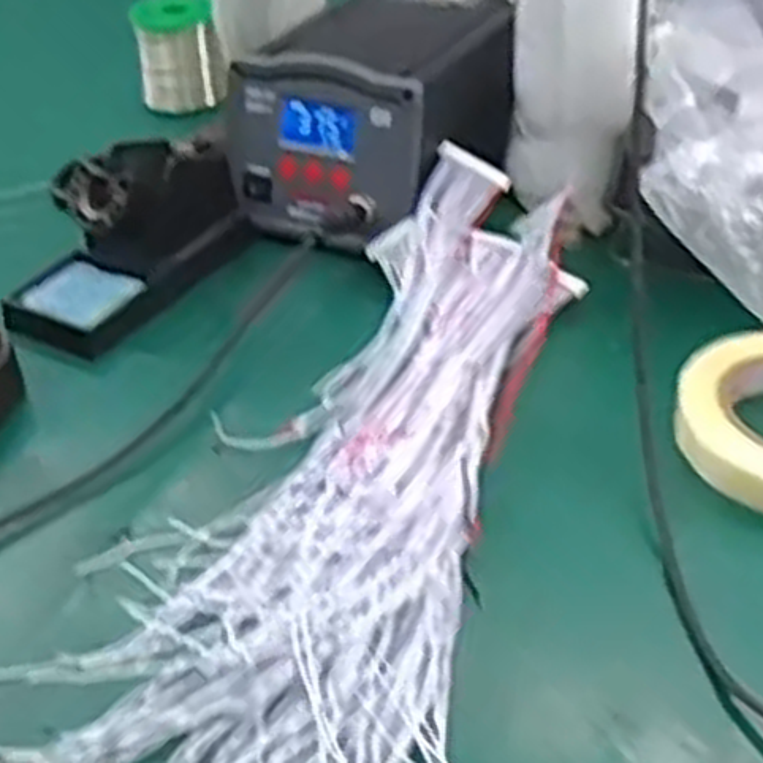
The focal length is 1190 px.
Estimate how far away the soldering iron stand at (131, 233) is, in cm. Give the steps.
Endpoints: (4, 323), (227, 158)
Physical span ≈ 16.2 cm
Apparent span = √((227 - 4)² + (323 - 158)²) = 277 px
Distance from the camera = focal length · physical span / apparent span = 1190 · 16.2 / 277 = 69.6 cm
